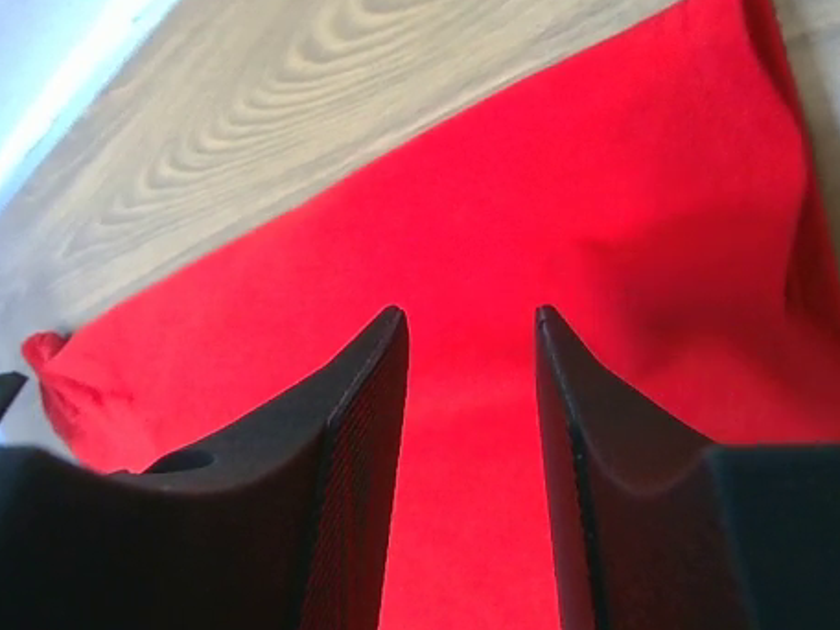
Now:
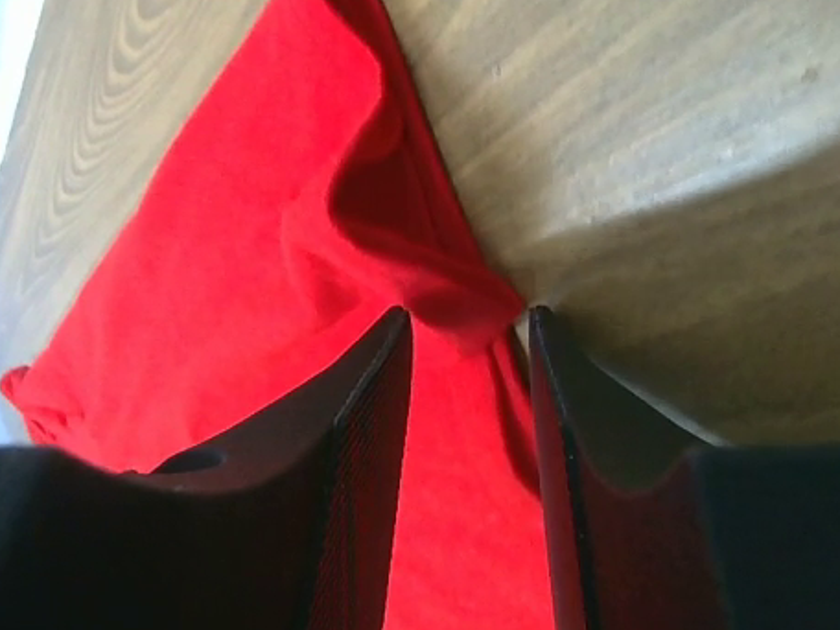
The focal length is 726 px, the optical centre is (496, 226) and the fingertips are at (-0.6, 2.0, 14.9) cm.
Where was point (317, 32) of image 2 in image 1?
[708, 79]
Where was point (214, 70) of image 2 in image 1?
[473, 84]
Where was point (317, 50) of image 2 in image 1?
[696, 97]
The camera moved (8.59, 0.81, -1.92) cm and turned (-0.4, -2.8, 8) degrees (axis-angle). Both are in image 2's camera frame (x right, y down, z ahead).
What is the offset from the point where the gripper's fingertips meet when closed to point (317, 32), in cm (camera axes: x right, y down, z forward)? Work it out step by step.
In image 1: (708, 79)
Lens distortion: small
Without the rotation = (708, 79) rotated by (0.4, 2.8, -8) degrees = (724, 40)
Shift in x = 724 - 317 = 407 px
Pixels from centre = 724 - 496 = 228 px
Depth = (focal length * move right - pixels from centre * move ahead) / shift = (726 * 8.59 - 228 * (-1.92)) / 407 = (6236.34 - (-437.76)) / 407 = 6674.1 / 407 = 16.4 cm
Right of the camera = (x - centre x) * depth / focal length = (317 - 496) * 16.4 / 726 = -4.0 cm
Down from the camera = (y - centre y) * depth / focal length = (32 - 226) * 16.4 / 726 = -4.4 cm
From the fingertips = (right, down, depth) - fingertips = (-4.0, -4.4, 16.4) - (-0.6, 2.0, 14.9) = (-3.4, -6.4, 1.5) cm
Between the fingers? no
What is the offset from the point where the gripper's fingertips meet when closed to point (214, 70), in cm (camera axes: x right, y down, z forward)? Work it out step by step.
In image 1: (473, 84)
Lens distortion: small
Without the rotation = (473, 84) rotated by (0.4, 2.8, -8) degrees = (488, 81)
Shift in x = 488 - 214 = 274 px
Pixels from centre = 488 - 496 = -8 px
Depth = (focal length * move right - pixels from centre * move ahead) / shift = (726 * 8.59 - (-8) * (-1.92)) / 274 = (6236.34 - 15.36) / 274 = 6220.98 / 274 = 22.7 cm
Right of the camera = (x - centre x) * depth / focal length = (214 - 496) * 22.7 / 726 = -8.8 cm
Down from the camera = (y - centre y) * depth / focal length = (70 - 226) * 22.7 / 726 = -4.9 cm
From the fingertips = (right, down, depth) - fingertips = (-8.8, -4.9, 22.7) - (-0.6, 2.0, 14.9) = (-8.2, -6.9, 7.8) cm
Between the fingers? no
